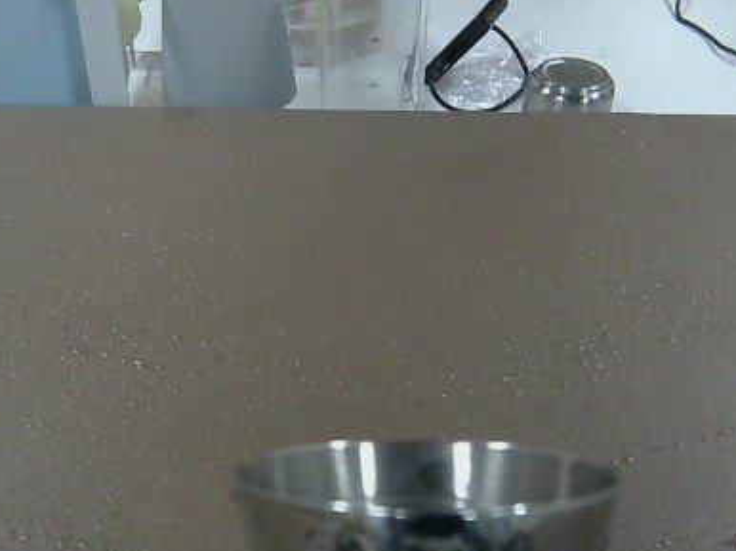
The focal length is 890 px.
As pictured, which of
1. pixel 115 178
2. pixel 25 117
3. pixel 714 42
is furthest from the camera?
pixel 714 42

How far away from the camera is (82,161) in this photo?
0.39 meters

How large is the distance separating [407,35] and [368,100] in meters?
0.04

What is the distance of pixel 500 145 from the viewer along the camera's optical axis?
411mm

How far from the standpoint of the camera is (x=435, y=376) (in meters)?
0.29

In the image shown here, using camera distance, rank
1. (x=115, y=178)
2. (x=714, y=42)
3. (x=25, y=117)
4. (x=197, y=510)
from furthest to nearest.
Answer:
1. (x=714, y=42)
2. (x=25, y=117)
3. (x=115, y=178)
4. (x=197, y=510)

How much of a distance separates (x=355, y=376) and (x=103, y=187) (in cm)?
15.5

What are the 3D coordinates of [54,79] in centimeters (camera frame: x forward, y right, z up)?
(46.4, -16.5, 10.3)

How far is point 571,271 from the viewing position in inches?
13.36

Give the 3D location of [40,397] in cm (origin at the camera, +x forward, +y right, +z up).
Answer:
(28.2, -10.6, -3.9)

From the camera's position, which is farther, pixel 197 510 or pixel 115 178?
pixel 115 178

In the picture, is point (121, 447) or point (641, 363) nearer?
point (121, 447)

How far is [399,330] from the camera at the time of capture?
31.1cm

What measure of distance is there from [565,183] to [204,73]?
7.68 inches

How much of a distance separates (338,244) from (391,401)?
0.280 ft

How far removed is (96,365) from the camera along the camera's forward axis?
29.4cm

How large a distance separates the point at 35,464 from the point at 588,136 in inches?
11.16

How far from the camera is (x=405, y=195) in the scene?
0.38 m

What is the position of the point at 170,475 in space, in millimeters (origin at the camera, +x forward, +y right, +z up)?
(259, -58, -59)

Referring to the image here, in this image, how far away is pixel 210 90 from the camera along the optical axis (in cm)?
46.3

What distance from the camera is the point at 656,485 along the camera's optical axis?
261mm

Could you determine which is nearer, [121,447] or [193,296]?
[121,447]

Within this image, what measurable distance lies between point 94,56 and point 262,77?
0.281 feet
